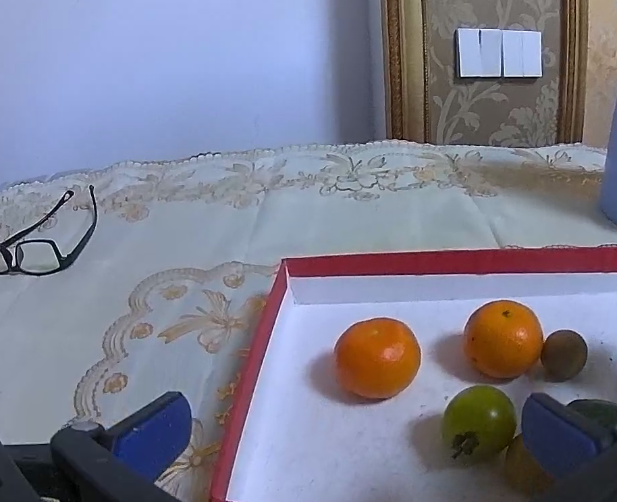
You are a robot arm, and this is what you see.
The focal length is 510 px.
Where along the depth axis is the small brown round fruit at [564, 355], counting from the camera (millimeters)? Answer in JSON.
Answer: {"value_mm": 235}
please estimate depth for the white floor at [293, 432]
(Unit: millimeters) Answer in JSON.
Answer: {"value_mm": 237}
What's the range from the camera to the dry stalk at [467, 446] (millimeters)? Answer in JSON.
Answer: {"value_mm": 191}
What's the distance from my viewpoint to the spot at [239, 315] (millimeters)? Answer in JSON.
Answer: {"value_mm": 332}
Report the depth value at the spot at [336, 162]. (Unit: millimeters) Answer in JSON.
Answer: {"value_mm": 588}
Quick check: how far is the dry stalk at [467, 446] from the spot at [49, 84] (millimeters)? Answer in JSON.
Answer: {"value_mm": 950}
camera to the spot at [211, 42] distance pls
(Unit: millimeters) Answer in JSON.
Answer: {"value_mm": 850}
